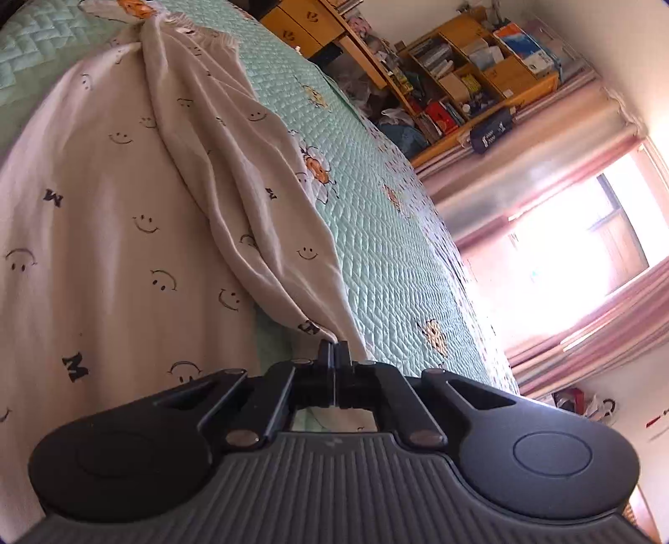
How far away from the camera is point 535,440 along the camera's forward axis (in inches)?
1.95

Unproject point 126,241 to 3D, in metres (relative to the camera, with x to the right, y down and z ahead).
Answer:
(-0.114, -0.017, 0.145)

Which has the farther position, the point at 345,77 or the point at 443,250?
the point at 345,77

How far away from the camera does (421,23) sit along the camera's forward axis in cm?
195.4

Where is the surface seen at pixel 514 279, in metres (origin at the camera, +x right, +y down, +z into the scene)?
(1.459, 0.051, 2.228)

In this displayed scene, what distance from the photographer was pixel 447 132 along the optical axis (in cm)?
209.4

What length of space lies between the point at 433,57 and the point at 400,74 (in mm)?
402

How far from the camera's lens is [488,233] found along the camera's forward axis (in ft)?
7.334

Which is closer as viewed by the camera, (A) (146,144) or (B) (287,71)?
(A) (146,144)

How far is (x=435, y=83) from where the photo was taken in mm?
2131

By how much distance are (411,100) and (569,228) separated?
5.660 feet

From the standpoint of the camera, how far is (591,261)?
219.6 centimetres

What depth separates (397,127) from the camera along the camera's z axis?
225.1 centimetres

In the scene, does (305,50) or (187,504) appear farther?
(305,50)

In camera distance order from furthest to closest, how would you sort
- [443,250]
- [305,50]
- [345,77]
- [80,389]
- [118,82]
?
[345,77] > [305,50] > [443,250] > [118,82] > [80,389]

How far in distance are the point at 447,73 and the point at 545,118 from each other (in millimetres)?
899

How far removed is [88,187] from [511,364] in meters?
2.609

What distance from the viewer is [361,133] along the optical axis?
91.6cm

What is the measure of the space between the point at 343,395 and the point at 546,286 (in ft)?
9.140

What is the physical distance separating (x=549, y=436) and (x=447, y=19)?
3.097 meters

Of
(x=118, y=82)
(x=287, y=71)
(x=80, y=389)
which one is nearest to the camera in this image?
(x=80, y=389)

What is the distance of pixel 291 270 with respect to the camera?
0.651ft

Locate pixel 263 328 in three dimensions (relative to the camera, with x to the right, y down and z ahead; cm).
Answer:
(-4.3, 3.4, 18.7)
